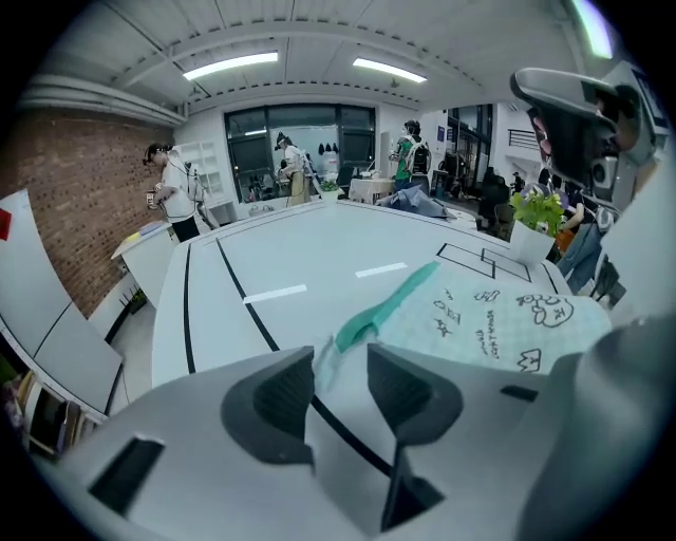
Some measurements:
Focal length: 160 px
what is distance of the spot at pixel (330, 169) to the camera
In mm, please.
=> 3109 mm
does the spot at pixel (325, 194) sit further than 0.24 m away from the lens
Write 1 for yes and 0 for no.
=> 1
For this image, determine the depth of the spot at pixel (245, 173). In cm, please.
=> 298.4 cm
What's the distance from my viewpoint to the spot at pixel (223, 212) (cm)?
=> 285.1 cm
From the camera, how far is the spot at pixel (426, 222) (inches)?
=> 14.9 in
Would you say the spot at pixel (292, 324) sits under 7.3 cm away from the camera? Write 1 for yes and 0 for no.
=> 0
